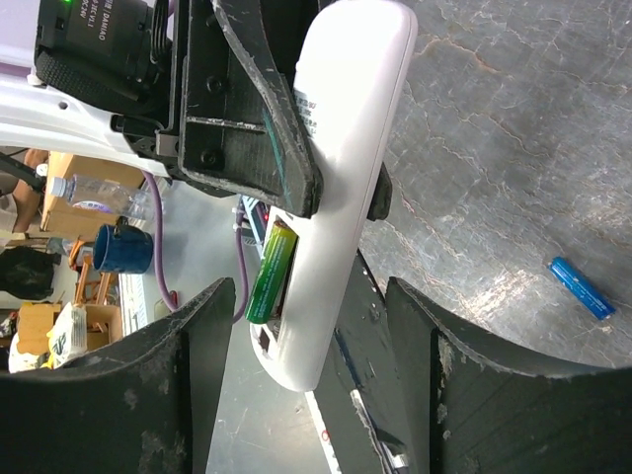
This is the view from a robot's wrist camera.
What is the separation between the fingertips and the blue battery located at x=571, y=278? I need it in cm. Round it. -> 18 cm
